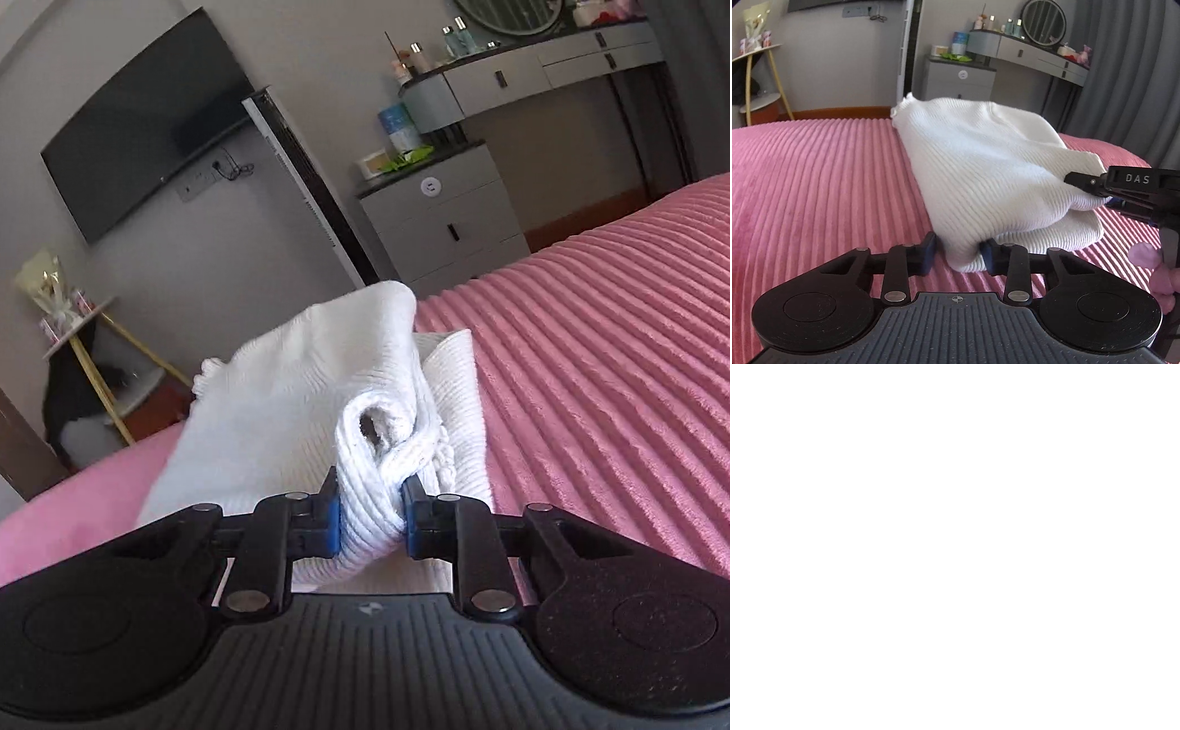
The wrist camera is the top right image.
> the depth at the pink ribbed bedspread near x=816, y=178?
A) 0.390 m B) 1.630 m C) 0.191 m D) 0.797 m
C
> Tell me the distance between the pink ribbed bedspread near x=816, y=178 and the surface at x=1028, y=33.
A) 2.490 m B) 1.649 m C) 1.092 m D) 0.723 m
B
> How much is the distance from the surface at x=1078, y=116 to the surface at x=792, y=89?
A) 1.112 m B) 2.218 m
B
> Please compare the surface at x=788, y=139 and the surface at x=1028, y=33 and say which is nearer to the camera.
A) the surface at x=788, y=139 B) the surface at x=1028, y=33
A
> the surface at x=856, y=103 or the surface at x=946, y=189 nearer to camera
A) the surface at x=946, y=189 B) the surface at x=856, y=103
A
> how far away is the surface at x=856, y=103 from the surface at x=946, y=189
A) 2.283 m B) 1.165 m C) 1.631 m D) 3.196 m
C
